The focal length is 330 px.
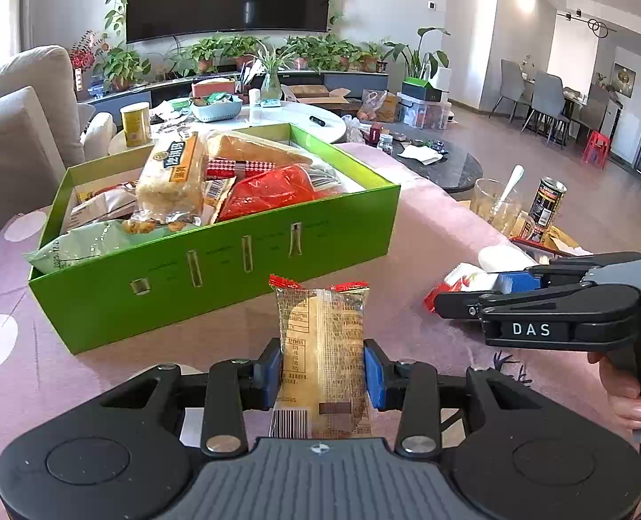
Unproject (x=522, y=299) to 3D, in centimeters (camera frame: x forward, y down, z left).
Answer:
(15.5, 2.0, -10.9)

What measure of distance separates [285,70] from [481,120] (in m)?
2.66

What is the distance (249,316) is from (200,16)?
8.377ft

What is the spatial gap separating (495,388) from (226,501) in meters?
0.08

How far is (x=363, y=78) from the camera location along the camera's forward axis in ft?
8.32

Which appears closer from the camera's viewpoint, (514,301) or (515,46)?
(514,301)

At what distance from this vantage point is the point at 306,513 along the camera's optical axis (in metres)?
0.04

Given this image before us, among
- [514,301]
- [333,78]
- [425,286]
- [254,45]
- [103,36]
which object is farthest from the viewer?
[333,78]

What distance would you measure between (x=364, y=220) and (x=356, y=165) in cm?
7.0

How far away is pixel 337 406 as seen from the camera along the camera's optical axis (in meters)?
0.13

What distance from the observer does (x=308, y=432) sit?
122 mm

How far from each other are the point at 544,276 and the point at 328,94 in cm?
250.0

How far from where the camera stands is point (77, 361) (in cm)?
18.0

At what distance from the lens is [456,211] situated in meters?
0.37

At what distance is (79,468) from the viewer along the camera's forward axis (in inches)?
1.62

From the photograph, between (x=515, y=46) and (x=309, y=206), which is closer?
(x=309, y=206)

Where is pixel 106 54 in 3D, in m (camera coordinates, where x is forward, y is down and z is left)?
(1.583, -1.406, 1.442)

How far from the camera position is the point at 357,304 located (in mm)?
157

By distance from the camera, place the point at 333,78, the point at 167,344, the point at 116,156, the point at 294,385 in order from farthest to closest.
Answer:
the point at 333,78 → the point at 116,156 → the point at 167,344 → the point at 294,385

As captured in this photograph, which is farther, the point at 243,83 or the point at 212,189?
the point at 243,83

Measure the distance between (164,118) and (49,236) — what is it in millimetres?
920

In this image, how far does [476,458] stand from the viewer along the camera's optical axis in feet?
0.17

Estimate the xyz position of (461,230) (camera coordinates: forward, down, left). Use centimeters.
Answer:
(34.5, -3.4, -15.5)
